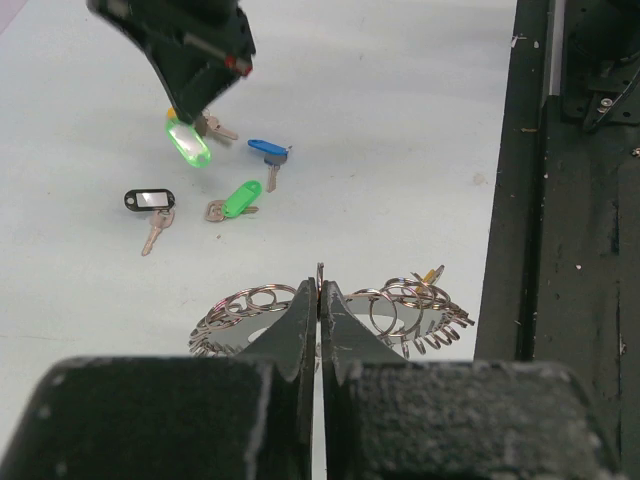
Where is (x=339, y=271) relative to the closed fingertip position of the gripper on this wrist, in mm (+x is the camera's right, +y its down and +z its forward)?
(16, 8, 203)

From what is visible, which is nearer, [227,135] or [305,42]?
[227,135]

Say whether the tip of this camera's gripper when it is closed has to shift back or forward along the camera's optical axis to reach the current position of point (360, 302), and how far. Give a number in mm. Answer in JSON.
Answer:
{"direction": "forward", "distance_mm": 19}

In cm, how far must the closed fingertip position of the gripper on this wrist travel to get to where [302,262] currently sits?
21.2

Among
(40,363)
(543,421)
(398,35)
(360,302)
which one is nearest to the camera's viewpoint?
(543,421)

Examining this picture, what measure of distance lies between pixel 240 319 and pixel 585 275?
0.30m

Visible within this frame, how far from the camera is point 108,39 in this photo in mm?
526

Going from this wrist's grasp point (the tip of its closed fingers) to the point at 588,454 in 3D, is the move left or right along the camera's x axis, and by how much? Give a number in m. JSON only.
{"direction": "right", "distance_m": 0.022}

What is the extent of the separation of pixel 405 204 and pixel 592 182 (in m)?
0.17

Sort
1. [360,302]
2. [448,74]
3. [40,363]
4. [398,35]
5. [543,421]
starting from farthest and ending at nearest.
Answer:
[398,35], [448,74], [40,363], [360,302], [543,421]

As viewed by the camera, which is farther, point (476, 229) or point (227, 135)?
point (227, 135)

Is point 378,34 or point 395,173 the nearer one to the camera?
point 395,173

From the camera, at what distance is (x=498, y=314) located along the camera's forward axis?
0.32 m

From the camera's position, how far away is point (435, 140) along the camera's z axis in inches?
15.67

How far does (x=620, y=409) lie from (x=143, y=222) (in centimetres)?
44.2

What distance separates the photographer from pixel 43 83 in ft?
1.66

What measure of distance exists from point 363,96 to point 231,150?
0.515ft

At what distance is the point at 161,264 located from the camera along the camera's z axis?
1.240ft

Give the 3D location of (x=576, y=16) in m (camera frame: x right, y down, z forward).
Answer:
(0.279, -0.250, 0.427)

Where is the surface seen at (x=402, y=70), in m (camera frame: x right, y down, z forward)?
(0.089, -0.195, 0.440)

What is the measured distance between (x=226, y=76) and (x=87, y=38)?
0.39 meters

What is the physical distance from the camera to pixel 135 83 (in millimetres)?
486

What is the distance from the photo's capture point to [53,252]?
0.40 metres

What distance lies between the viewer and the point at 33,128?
0.48 meters

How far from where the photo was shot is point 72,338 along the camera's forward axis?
358 mm

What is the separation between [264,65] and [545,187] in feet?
1.12

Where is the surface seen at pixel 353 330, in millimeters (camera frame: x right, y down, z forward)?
(7, 21, 96)
